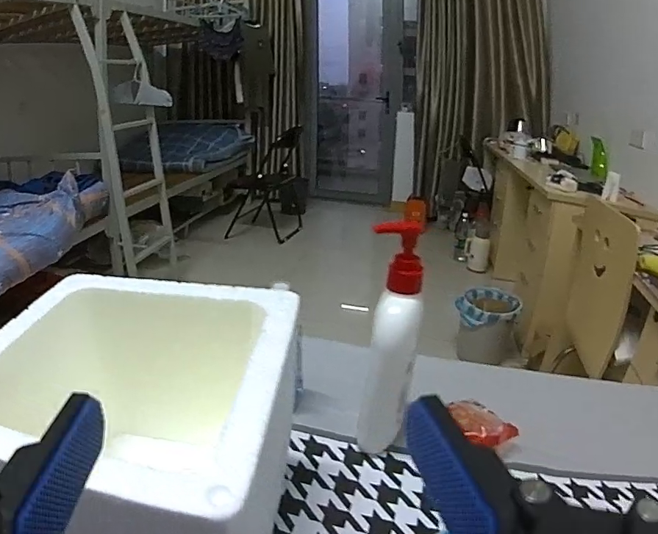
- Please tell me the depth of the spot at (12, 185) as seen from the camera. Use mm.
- Estimated at 1863 mm.
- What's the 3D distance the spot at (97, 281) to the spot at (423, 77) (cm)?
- About 360.9 cm, straight-line.
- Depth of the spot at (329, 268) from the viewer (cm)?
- Somewhere near 266.0 cm.
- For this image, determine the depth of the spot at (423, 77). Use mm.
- Approximately 3405 mm.
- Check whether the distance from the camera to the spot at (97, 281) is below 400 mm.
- yes
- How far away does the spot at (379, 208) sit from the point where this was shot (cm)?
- Roughly 390.8 cm from the viewpoint.
